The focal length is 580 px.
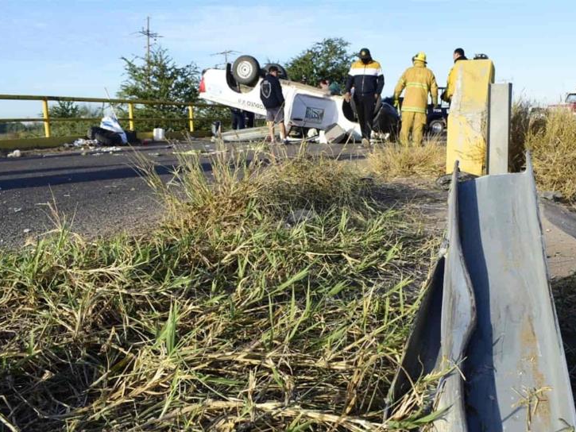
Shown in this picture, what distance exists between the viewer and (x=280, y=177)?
4.29m

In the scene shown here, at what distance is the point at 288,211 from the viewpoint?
155 inches

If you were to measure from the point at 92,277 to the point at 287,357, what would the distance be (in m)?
0.99

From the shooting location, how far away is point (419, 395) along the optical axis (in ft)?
6.24

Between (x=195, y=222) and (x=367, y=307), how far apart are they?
1.44 meters

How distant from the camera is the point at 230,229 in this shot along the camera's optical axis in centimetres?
344

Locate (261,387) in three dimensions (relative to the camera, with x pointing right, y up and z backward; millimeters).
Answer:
(-92, -604, -2046)

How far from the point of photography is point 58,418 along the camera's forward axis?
1.92 m

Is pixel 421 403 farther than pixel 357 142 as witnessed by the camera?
No

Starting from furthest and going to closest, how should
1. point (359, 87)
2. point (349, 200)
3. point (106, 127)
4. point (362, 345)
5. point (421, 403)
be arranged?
1. point (106, 127)
2. point (359, 87)
3. point (349, 200)
4. point (362, 345)
5. point (421, 403)

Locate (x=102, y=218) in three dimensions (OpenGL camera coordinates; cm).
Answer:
(-142, -2, -450)

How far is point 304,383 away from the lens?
2.10 metres

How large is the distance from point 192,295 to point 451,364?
50.2 inches

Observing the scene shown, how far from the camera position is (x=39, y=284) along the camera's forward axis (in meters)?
2.56

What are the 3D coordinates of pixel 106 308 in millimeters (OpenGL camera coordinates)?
(-756, -385, -2447)

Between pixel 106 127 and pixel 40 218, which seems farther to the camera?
pixel 106 127

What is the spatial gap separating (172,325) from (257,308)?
0.46 metres

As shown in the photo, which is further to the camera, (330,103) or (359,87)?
(330,103)

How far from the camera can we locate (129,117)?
53.2 feet

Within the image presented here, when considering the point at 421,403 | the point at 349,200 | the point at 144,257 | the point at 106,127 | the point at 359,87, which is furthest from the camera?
the point at 106,127

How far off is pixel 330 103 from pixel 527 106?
6.29 m

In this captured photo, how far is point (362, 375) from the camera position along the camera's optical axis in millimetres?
2035

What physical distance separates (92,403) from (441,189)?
4.56 meters
